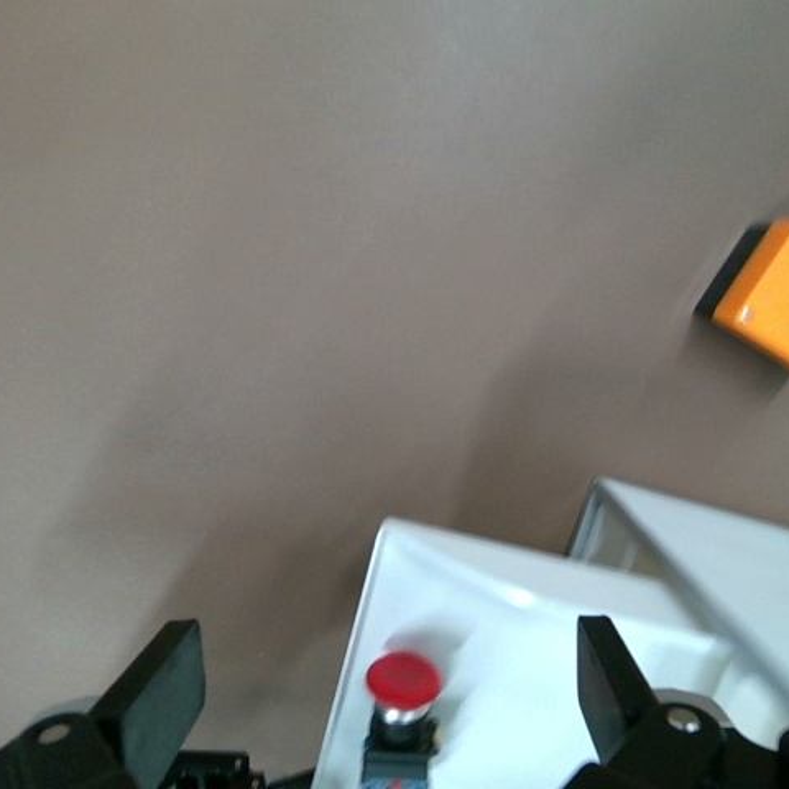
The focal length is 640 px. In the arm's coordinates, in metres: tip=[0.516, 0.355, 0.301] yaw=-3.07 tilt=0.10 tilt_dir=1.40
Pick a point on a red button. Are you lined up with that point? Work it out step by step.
Red button: pixel (403, 681)
Where the gripper would land: (421, 392)
Offset right in the image ≈ -0.006 m
Offset up in the image ≈ -0.111 m
Image right, in the arm's axes = (cos(yaw), sin(yaw)) = (cos(-3.07), sin(-3.07)) = (-0.997, -0.072)
Image up, in the arm's axes = (-sin(yaw), cos(yaw)) = (0.072, -0.997)
Move = offset right × image right + offset up × image up = -0.006 × (-0.997, -0.072) + (-0.111) × (0.072, -0.997) = (-0.002, 0.111) m
Goal = tip + move = (0.516, 0.355) + (-0.002, 0.111) = (0.514, 0.466) m
Length of the move = √((-0.002)² + 0.111²) = 0.111 m
Lined up (within 0.02 m)? 0.111 ≥ 0.02, so no
